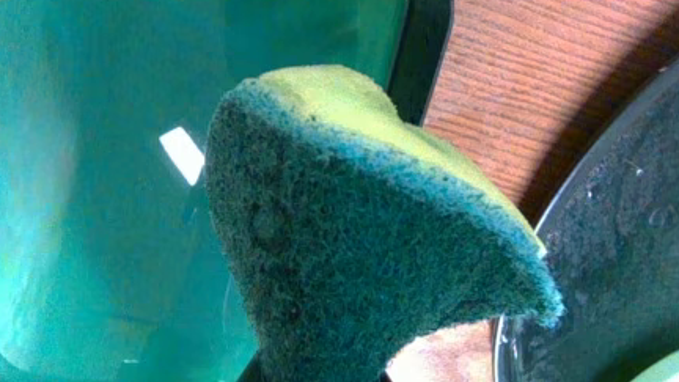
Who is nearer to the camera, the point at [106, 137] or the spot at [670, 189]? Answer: The point at [106, 137].
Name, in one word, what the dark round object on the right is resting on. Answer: Table
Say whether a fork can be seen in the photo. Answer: No, there's no fork.
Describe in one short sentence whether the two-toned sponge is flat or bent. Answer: The sponge is bent.
